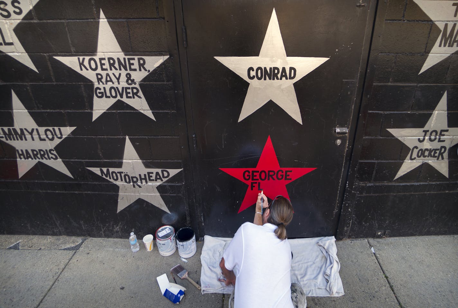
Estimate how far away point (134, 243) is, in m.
2.691
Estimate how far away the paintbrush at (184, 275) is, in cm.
242.8
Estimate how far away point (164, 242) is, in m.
2.621
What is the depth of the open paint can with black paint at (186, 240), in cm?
260.5
